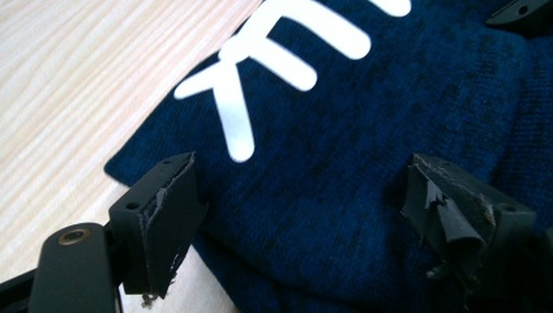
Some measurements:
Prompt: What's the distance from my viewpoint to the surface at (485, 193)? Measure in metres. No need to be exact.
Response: Approx. 0.07m

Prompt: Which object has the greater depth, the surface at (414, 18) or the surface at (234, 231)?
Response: The surface at (414, 18)

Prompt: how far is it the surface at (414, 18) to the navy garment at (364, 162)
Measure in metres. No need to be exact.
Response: Approx. 0.09m

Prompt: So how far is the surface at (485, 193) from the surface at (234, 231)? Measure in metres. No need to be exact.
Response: Approx. 0.07m

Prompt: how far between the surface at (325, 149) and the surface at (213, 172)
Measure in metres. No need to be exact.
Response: Approx. 0.04m

